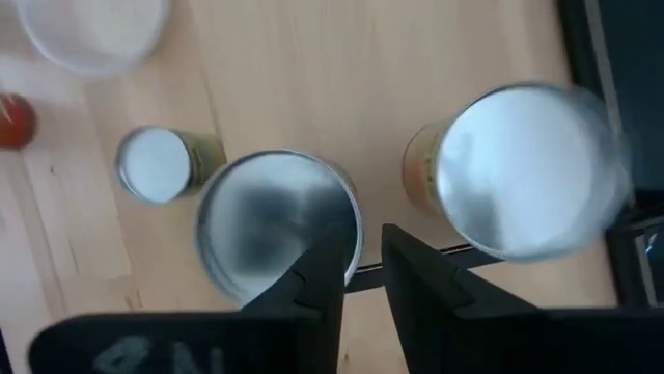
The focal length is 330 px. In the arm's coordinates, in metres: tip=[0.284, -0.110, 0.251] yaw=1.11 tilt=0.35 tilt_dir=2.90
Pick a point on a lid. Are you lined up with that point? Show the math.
Lid: at (531, 193)
Where the gripper would land: (360, 211)
Error right in the image ≈ 0.064 m
Error up in the image ≈ 0.016 m
Image right, in the arm's axes = (cos(yaw), sin(yaw)) = (cos(1.11), sin(1.11)) = (0.445, 0.896)
Image up, in the arm's axes = (-sin(yaw), cos(yaw)) = (-0.896, 0.445)
Move = error right × image right + error up × image up = 0.064 × (0.445, 0.896) + 0.016 × (-0.896, 0.445) = (0.014, 0.064) m
Target = tip + move = (0.284, -0.110) + (0.014, 0.064) = (0.298, -0.046) m
Length of the move = √(0.014² + 0.064²) = 0.066 m
Lined up (within 0.02 m)? 0.066 ≥ 0.02, so no
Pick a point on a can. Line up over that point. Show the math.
Can: at (169, 159)
Where the gripper would land: (360, 211)
Error right in the image ≈ -0.161 m
Error up in the image ≈ 0.038 m
Image right, in the arm's axes = (cos(yaw), sin(yaw)) = (cos(1.11), sin(1.11)) = (0.445, 0.896)
Image up, in the arm's axes = (-sin(yaw), cos(yaw)) = (-0.896, 0.445)
Move = error right × image right + error up × image up = -0.161 × (0.445, 0.896) + 0.038 × (-0.896, 0.445) = (-0.106, -0.127) m
Target = tip + move = (0.284, -0.110) + (-0.106, -0.127) = (0.178, -0.237) m
Length of the move = √((-0.106)² + (-0.127)²) = 0.165 m
Lined up before the move (within 0.02 m)? 0.165 ≥ 0.02, so no
